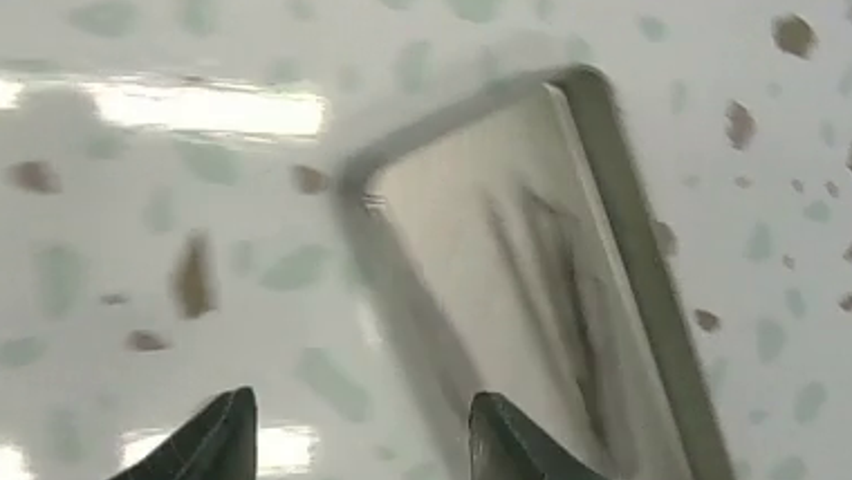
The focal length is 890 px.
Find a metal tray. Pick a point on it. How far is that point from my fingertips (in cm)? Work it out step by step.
Where the fingertips would meet: at (361, 414), depth ≈ 14.9 cm
Metal tray: at (498, 216), depth ≈ 29.1 cm
Ahead = object depth - fingertip depth = 29.1 - 14.9 = 14.2 cm
Right of the fingertips ≈ 4.4 cm
Down from the fingertips ≈ -4.8 cm
Total distance = √(ahead² + right² + down²) = √(14.2² + 4.4² + (-4.8)²) = 15.6 cm
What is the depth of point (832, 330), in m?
0.354
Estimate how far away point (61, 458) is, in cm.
25.8
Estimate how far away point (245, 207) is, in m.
0.264
